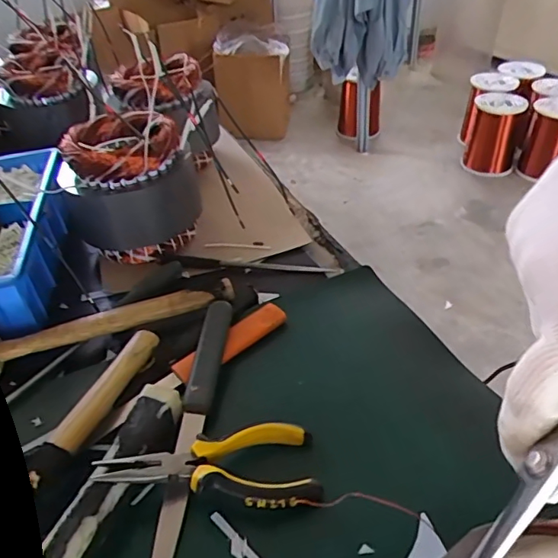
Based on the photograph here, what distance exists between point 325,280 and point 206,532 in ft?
0.922

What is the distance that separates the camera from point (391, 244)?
1997mm

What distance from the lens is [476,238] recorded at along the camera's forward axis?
1990 millimetres

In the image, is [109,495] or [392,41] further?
[392,41]

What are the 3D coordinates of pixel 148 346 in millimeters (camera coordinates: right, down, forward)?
(-118, 61, 474)

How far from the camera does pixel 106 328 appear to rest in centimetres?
50.3

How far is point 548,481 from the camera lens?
182 mm

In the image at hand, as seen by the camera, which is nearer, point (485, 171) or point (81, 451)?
point (81, 451)

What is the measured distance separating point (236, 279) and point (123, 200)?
0.484 feet

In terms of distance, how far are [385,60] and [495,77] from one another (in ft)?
1.966

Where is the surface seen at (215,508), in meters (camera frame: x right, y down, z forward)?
(-0.045, 0.164, 0.374)

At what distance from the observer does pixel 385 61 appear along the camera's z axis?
7.894ft

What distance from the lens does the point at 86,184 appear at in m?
0.568

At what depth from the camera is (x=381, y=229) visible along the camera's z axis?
6.876 ft

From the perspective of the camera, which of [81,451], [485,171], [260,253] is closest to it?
[81,451]

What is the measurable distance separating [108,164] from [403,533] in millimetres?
438

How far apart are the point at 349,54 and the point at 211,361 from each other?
2328mm

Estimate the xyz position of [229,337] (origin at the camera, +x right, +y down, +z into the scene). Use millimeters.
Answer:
(-46, 54, 488)

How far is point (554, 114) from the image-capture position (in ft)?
7.404

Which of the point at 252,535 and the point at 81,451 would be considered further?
the point at 81,451

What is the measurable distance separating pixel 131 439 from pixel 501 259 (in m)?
1.711

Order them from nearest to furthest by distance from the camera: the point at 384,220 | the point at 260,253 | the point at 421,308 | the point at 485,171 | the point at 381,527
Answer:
the point at 381,527 < the point at 260,253 < the point at 421,308 < the point at 384,220 < the point at 485,171

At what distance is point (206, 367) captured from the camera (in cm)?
45.0
